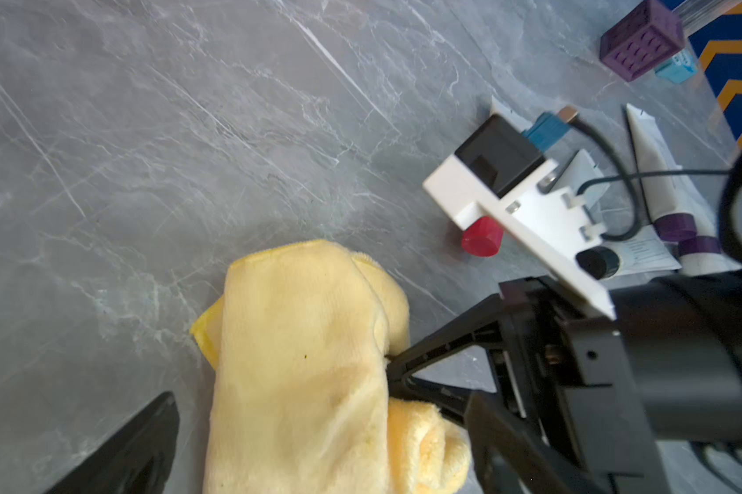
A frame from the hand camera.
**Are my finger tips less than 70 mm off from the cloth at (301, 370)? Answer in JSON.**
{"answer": true}

